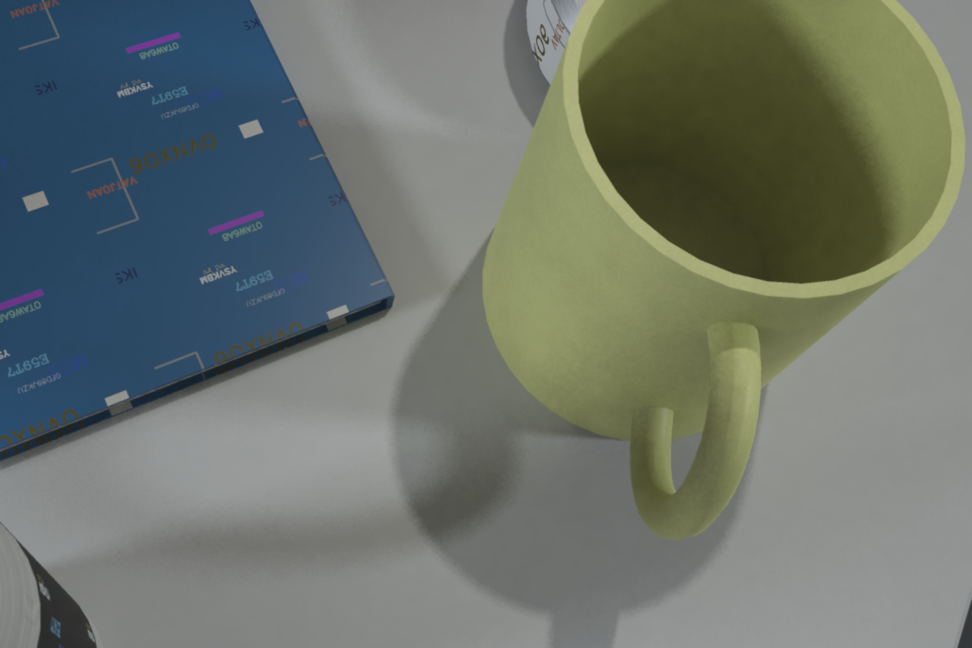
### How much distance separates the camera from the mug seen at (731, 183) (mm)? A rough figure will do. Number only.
347

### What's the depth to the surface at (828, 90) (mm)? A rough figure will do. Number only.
295

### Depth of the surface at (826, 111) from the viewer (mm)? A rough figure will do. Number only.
300

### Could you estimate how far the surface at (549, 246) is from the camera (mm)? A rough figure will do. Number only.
271

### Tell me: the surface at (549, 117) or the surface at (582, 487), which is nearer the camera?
surface at (549, 117)

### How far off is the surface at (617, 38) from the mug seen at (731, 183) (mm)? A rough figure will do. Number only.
76

